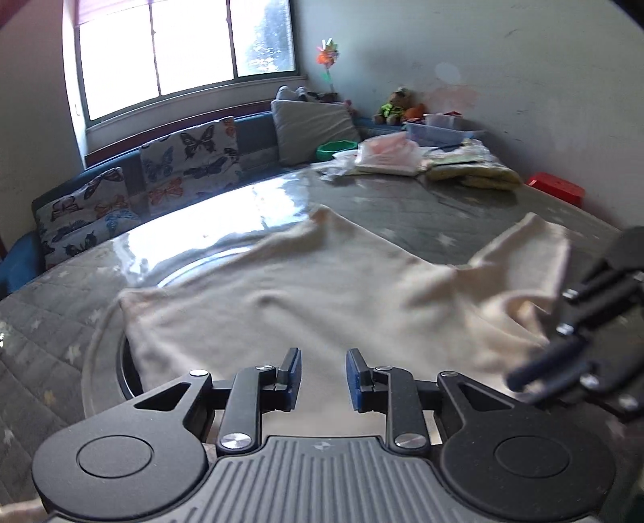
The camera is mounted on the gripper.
[INFO] farther of the spot at x=273, y=336 and the spot at x=271, y=81: spot at x=271, y=81
[INFO] the spot at x=512, y=262 z distance from camera (inches): 11.3
[INFO] the spot at x=434, y=287/the spot at x=473, y=54 closer to camera: spot at x=434, y=287
